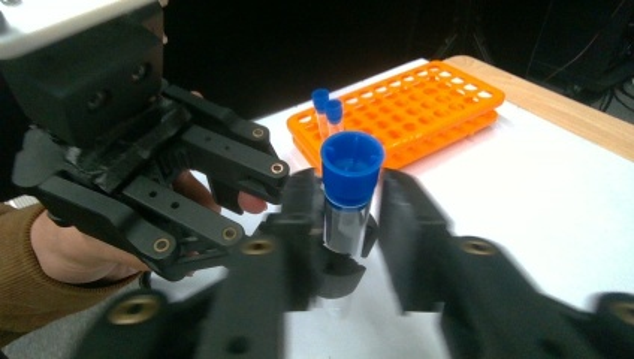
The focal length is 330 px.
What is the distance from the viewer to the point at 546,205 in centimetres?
31.9

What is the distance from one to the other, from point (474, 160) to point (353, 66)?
3.196 ft

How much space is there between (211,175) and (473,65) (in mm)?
570

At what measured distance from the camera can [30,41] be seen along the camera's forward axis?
0.079m

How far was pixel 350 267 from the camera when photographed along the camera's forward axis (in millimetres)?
106

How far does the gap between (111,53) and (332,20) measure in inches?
43.97

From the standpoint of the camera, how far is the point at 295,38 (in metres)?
1.035

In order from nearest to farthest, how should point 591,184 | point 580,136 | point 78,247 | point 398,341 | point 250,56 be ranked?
point 78,247 < point 398,341 < point 591,184 < point 580,136 < point 250,56

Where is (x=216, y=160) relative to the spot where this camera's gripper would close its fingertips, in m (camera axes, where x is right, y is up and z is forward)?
(-0.051, 0.016, 0.024)

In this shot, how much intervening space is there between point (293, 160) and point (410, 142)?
0.146 m

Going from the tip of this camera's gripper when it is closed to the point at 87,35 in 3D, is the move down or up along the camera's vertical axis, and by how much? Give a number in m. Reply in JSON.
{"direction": "up", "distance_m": 0.050}

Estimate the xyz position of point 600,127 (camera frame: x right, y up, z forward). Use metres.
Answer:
(0.364, 0.067, 0.411)

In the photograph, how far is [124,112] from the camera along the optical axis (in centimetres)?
12.2

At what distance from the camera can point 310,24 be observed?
104.8 cm

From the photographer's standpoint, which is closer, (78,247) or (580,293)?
(78,247)

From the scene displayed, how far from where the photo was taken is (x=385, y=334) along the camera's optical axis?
25.4 cm

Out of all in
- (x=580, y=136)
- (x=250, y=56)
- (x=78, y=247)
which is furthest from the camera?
(x=250, y=56)

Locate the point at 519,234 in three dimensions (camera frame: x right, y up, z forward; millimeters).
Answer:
(190, -50, 301)

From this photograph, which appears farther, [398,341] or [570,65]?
[570,65]

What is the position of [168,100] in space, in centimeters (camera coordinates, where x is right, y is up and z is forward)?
(-6.4, 3.4, 14.0)

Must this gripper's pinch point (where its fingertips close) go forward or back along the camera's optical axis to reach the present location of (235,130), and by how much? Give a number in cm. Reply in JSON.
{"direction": "forward", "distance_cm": 3.0}

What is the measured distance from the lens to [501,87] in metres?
0.501

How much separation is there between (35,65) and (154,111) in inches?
1.88

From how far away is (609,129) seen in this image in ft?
1.332

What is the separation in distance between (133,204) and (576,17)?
1559 millimetres

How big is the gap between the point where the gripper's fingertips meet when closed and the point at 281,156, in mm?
320

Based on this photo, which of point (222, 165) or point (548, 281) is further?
point (548, 281)
